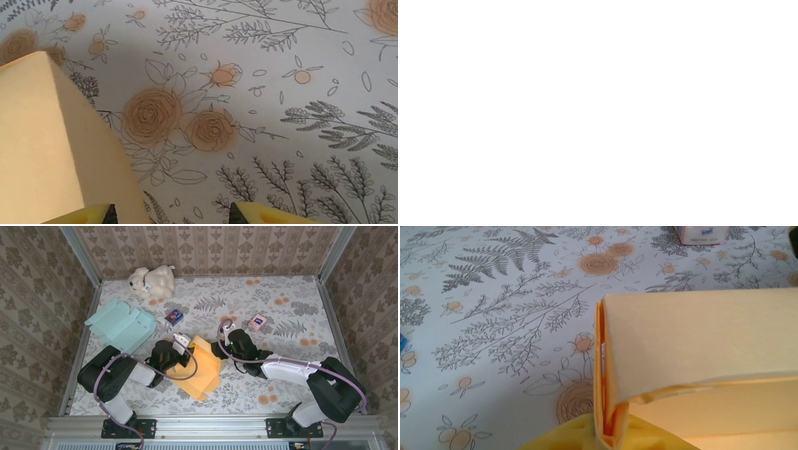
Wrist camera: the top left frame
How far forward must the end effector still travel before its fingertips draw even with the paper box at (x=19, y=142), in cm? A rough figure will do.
approximately 3 centimetres
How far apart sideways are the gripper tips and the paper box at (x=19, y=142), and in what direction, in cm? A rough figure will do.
left 5 centimetres
